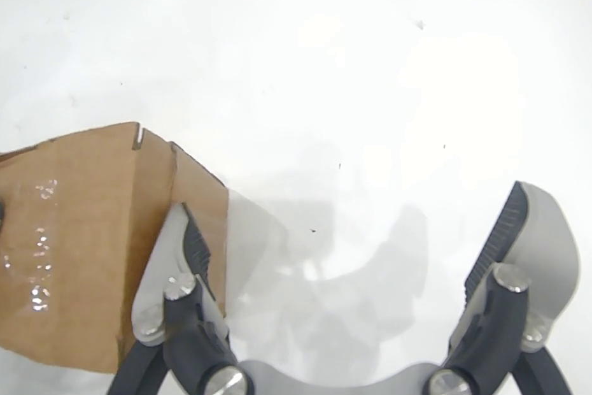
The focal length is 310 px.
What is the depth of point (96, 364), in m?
0.090
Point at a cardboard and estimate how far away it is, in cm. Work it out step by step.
Location: (51, 290)
Endpoints: (80, 367), (120, 123)
Apparent size = √((120 − 80)² + (367 − 123)²) = 247 px
Real size ≈ 8.3 cm
Distance = focal length × real size ÷ apparent size = 310 × 8.3 ÷ 247 = 10.4 cm
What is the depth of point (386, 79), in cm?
23.3
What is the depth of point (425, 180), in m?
0.214
